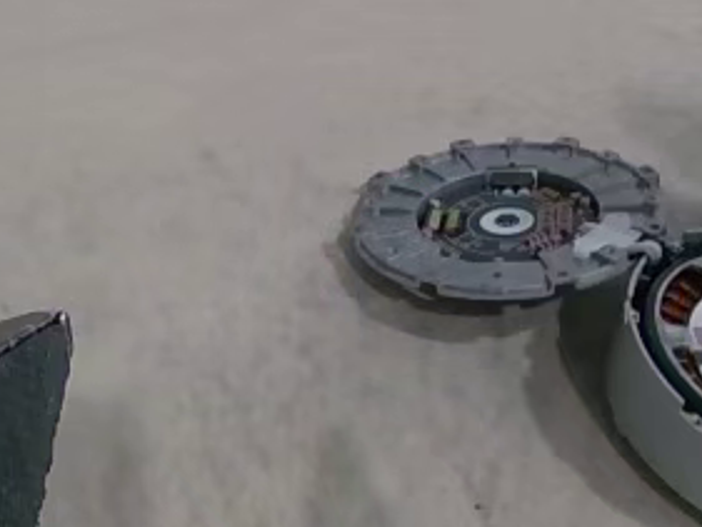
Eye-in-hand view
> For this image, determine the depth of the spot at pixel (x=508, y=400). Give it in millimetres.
238 mm
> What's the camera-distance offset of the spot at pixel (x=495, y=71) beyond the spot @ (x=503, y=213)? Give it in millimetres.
94 mm
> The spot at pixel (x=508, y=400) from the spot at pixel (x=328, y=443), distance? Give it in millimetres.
47 mm
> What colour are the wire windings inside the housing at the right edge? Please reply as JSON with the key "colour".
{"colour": "copper"}
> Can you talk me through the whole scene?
A round grey device lies opened up on a pale, plain surface, with a ribbed disc holding electronic components beside a cylindrical housing that is cut off by the right edge. Copper-coloured windings can be seen inside the housing. A dark, angular piece, probably part of the gripper, pokes in at the lower left.
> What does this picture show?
It shows an opened-up round grey device, with a ribbed disc carrying electronics next to a housing with coiled wire inside, on a pale surface.
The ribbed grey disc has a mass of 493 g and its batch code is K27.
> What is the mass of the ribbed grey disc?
493 g
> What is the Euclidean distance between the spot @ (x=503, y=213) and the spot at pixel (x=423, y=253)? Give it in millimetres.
29 mm
